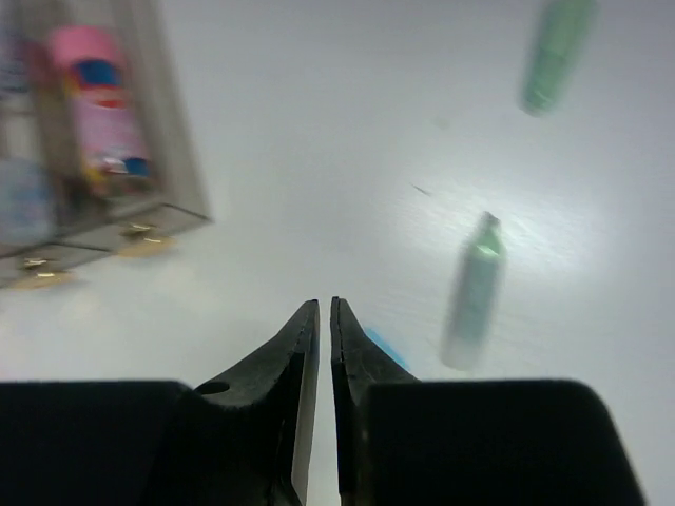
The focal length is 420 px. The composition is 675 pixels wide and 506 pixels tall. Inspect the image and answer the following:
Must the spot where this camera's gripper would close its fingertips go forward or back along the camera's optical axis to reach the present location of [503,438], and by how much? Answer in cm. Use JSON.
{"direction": "back", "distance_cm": 11.7}

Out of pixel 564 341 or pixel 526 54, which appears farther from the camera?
pixel 526 54

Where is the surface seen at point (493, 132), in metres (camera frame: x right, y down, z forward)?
(0.109, -0.088, 0.295)

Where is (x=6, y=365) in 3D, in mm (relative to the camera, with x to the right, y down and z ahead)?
(-261, 85, 323)

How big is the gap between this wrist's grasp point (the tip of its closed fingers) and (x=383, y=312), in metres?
0.15

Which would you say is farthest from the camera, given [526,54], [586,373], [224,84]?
[224,84]

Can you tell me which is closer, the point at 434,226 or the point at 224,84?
the point at 434,226

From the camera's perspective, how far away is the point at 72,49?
11.67 inches

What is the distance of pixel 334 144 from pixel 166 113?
139 mm

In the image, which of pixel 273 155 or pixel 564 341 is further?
pixel 273 155

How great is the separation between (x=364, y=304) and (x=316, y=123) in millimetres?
138

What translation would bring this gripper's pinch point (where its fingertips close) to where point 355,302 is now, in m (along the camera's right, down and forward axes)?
(0.017, 0.013, 0.146)

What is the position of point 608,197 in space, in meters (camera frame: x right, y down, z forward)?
(0.183, -0.040, 0.281)

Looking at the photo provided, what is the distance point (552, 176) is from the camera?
28.7cm

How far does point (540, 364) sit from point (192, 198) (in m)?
0.28

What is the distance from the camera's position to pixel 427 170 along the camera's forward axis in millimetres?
298

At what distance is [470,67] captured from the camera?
30.2 centimetres

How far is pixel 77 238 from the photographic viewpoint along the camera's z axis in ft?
0.90

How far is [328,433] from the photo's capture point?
0.29 metres

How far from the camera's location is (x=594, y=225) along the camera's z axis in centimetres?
28.0

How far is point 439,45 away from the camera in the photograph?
1.004ft

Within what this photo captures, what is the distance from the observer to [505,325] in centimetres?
28.0

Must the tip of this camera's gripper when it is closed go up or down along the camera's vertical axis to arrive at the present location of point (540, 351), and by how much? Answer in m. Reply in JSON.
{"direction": "down", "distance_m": 0.045}

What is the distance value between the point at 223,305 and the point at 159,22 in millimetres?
236

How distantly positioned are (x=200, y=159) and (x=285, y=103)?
7.7cm

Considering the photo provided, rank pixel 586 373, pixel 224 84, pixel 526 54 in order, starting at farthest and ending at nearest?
pixel 224 84
pixel 526 54
pixel 586 373

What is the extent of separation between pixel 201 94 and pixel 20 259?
0.17 metres
